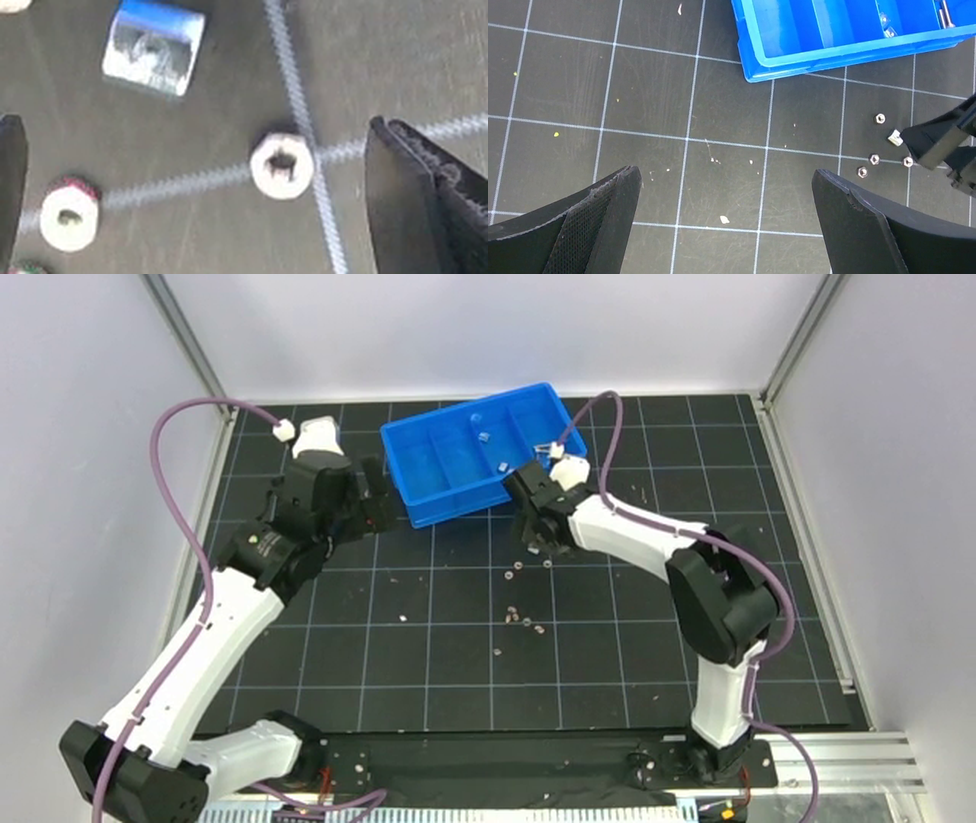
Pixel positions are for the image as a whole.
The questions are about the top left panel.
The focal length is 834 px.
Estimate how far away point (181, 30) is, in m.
0.184
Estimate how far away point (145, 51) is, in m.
0.186
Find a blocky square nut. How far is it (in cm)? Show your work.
Location: (156, 41)
Edges: (110, 33), (195, 58)
Size in pixels = √((195 - 110)² + (58 - 33)²) = 89 px
Real size ≈ 2.0 cm
Distance from the camera = focal length × real size / size in pixels = 834 × 2.0 / 89 = 18.7 cm
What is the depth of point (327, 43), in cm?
18.5
